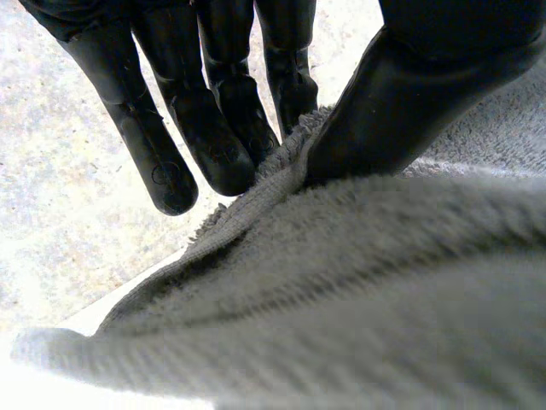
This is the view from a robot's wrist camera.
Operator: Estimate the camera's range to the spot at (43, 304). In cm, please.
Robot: The spot at (43, 304) sits about 44.9 centimeters away.
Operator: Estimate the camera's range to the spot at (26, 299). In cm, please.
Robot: The spot at (26, 299) sits about 43.9 centimeters away.
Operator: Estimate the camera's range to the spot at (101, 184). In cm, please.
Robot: The spot at (101, 184) sits about 47.1 centimeters away.
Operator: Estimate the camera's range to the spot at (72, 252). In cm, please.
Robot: The spot at (72, 252) sits about 46.0 centimeters away.
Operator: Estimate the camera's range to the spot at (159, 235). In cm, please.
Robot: The spot at (159, 235) sits about 51.1 centimeters away.
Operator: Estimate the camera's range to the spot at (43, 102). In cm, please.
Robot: The spot at (43, 102) sits about 43.5 centimeters away.
